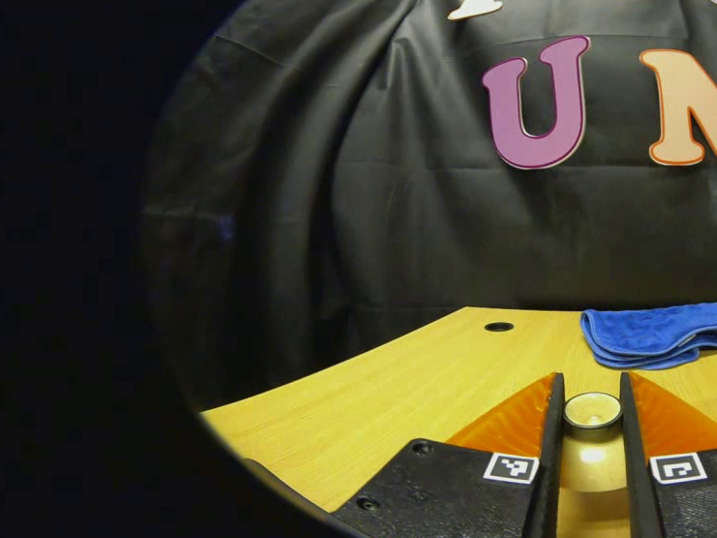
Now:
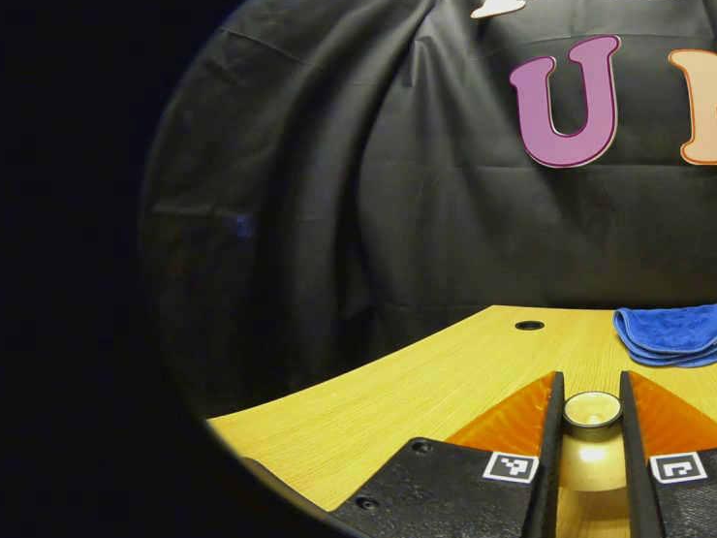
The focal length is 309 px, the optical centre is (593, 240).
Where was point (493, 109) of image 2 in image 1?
[466, 110]
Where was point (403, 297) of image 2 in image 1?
[377, 298]
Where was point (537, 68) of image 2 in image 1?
[509, 69]
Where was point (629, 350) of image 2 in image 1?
[593, 352]
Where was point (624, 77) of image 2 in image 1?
[594, 77]
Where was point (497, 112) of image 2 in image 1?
[469, 114]
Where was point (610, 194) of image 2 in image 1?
[580, 195]
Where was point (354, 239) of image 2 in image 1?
[328, 241]
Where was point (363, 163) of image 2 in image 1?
[338, 165]
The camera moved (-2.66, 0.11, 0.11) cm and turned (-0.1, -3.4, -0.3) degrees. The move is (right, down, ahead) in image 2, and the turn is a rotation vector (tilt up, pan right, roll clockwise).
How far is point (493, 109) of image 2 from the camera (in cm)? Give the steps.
Same point in image 1: (466, 110)
Lens distortion: too large to triangulate
Depth by eye ~ 65.2 cm
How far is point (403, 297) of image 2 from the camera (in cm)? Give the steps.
Same point in image 1: (377, 298)
Lens distortion: too large to triangulate
Depth by eye ~ 56.4 cm
